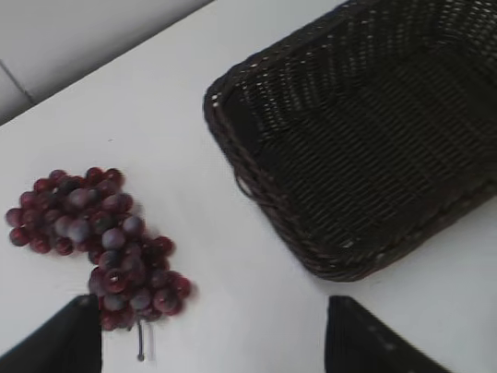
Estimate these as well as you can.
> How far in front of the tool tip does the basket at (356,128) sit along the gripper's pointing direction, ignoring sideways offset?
The along-axis distance from the fingertips to the basket at (356,128) works out to 34.2 centimetres.
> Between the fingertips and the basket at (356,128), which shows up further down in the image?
The fingertips are further down in the image.
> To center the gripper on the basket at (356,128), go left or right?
To reach the basket at (356,128), the hand has to go right.
